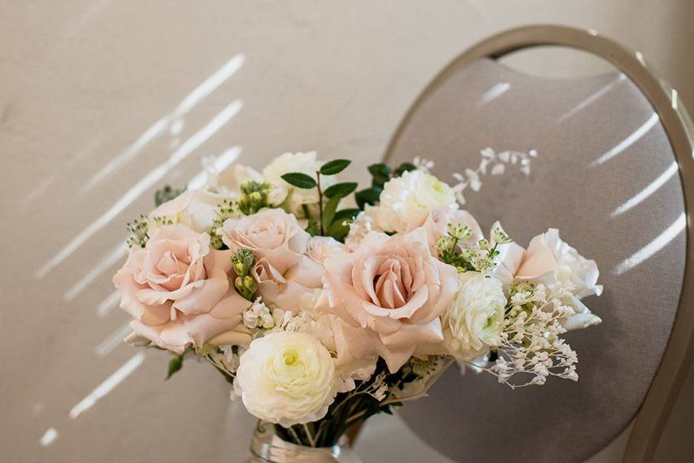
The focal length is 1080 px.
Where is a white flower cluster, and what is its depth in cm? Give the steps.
Position in the image: (535, 338)
Endpoints: (527, 385), (542, 285)
Span in the image = sqrt((542 - 527)^2 + (385 - 285)^2) = 101 px
True span: about 6.8 cm
Distance from the camera = focal length * true span / span in the image = 1080 * 6.8 / 101 = 72.7 cm
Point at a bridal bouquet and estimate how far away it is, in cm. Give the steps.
Position in the image: (345, 291)
Endpoints: (118, 275), (597, 320)
Span in the image = sqrt((597 - 118)^2 + (320 - 275)^2) = 481 px
True span: about 33.0 cm
Distance from the camera = focal length * true span / span in the image = 1080 * 33.0 / 481 = 74.1 cm
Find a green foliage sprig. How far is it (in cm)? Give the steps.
Position in the image: (327, 199)
Endpoints: (318, 169), (338, 239)
Span in the image = sqrt((338 - 318)^2 + (239 - 169)^2) = 73 px
True span: about 5.6 cm
Distance from the camera = focal length * true span / span in the image = 1080 * 5.6 / 73 = 82.8 cm
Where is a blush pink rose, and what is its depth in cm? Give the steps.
Position in the image: (388, 296)
Endpoints: (349, 353), (427, 239)
Span in the image = sqrt((427 - 349)^2 + (353 - 239)^2) = 138 px
True span: about 8.8 cm
Distance from the camera = focal length * true span / span in the image = 1080 * 8.8 / 138 = 68.9 cm
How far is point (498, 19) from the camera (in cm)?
120.2
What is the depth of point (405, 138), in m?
1.07
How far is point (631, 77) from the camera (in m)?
0.90
